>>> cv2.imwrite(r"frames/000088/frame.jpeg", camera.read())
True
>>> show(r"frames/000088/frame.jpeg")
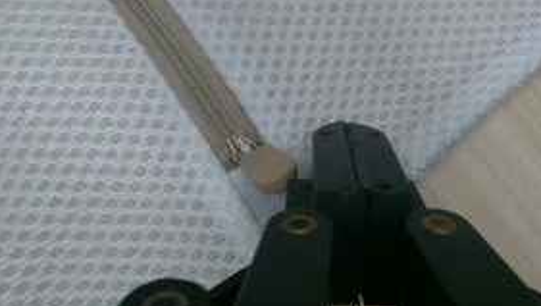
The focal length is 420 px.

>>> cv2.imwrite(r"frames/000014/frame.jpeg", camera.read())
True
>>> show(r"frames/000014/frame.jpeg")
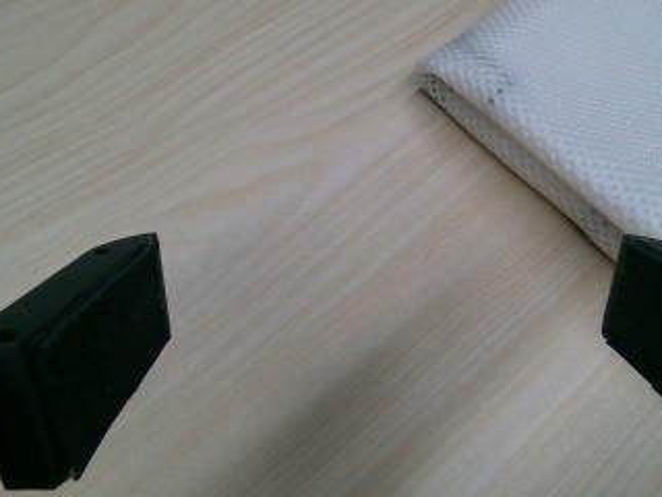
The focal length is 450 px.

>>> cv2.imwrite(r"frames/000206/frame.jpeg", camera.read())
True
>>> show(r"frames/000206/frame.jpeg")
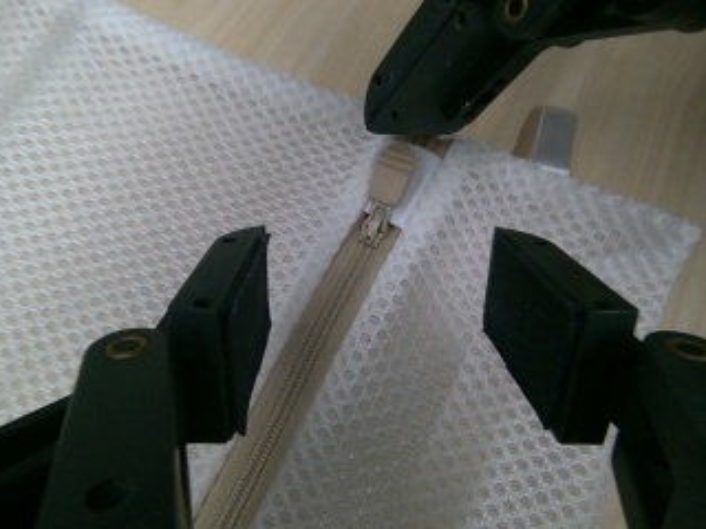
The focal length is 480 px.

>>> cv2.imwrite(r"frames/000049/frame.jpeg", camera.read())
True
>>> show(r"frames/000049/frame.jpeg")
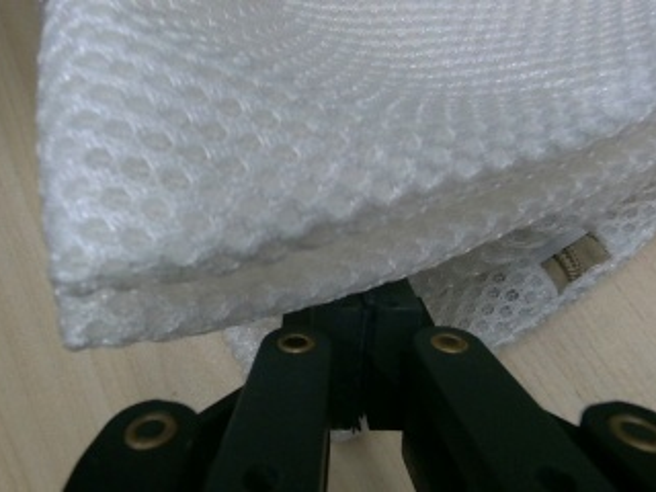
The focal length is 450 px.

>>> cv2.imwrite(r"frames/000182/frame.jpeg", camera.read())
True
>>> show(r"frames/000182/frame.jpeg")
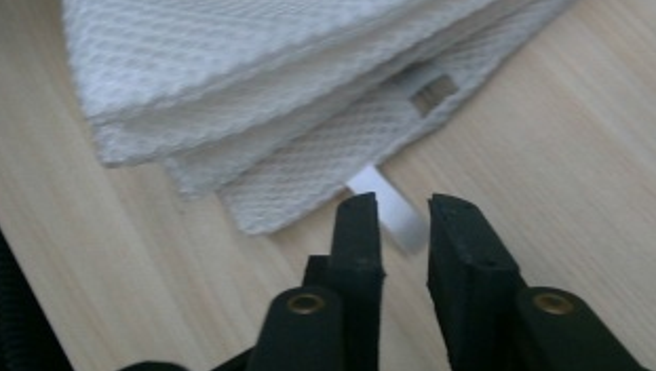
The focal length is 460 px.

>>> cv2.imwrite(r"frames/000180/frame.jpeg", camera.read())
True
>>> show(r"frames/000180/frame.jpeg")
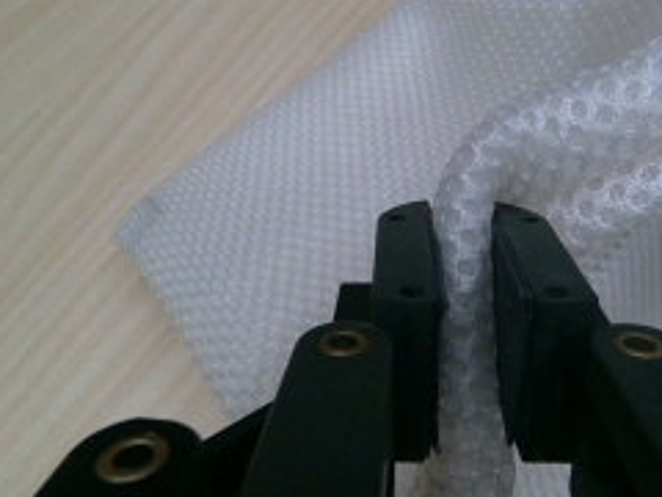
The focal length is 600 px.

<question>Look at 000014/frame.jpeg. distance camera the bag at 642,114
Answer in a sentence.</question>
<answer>The picture puts the bag at 642,114 at a depth of 19.0cm.</answer>
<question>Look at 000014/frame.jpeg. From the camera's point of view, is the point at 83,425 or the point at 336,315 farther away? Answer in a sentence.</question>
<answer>Between the point at 83,425 and the point at 336,315, the one that lies farther from the camera is the point at 336,315.</answer>
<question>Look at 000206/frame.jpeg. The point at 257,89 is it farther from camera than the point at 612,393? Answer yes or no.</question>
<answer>Yes.</answer>
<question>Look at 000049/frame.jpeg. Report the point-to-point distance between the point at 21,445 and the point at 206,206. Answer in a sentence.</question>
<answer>In the real scene, the point at 21,445 and the point at 206,206 are separated by 10.6cm, point to point.</answer>
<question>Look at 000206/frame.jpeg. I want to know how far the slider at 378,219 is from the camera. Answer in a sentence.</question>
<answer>The picture puts the slider at 378,219 at a depth of 13.6cm.</answer>
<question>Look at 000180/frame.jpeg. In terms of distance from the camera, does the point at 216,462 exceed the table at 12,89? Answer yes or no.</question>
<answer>No.</answer>
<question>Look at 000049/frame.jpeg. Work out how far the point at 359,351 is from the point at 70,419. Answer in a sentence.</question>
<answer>The vector from the point at 359,351 to the point at 70,419 has a length of 9.0cm.</answer>
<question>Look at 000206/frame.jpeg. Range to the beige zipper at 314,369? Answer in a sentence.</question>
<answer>The camera sees the beige zipper at 314,369 at a depth of 12.4cm.</answer>
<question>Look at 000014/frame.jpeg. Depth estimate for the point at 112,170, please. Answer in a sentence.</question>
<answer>The point at 112,170 has a depth from the camera of 19.1cm.</answer>
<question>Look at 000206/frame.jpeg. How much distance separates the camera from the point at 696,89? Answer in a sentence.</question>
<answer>As far as I can tell, the point at 696,89 is 16.5cm from the camera.</answer>
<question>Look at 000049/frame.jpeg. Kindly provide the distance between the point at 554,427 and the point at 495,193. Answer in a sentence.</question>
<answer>The point at 495,193 lies at a distance from the point at 554,427 of about 3.8cm.</answer>
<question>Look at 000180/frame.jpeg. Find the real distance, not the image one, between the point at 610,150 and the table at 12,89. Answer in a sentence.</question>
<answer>The vector from the point at 610,150 to the table at 12,89 has a length of 23.8cm.</answer>
